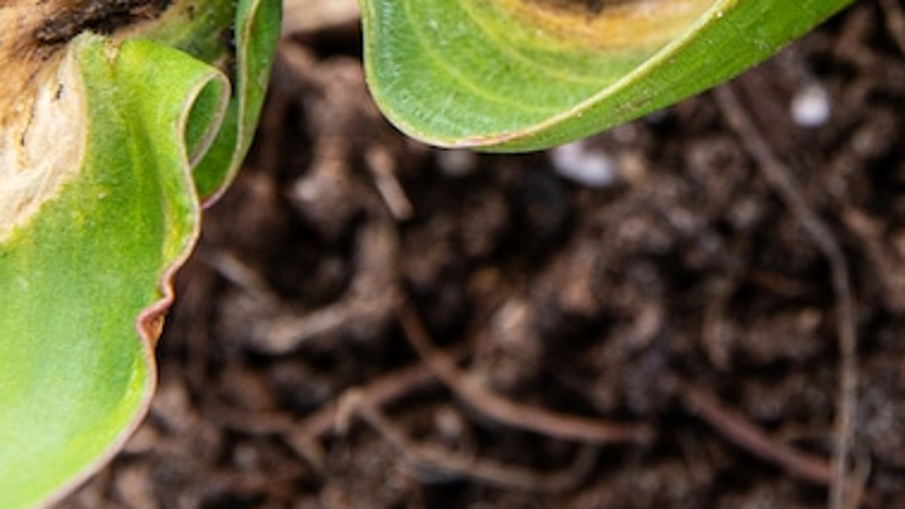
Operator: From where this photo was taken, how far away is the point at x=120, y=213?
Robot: 0.127 metres
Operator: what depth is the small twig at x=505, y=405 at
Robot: 0.163 metres
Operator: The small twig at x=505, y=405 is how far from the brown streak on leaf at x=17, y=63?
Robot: 0.050 metres
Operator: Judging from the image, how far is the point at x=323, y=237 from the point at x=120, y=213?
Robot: 0.042 metres
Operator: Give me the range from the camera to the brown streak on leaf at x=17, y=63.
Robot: 0.131 metres
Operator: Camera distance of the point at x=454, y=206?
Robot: 0.165 metres
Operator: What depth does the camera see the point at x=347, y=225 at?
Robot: 0.167 metres
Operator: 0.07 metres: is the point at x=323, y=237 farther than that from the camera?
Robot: Yes
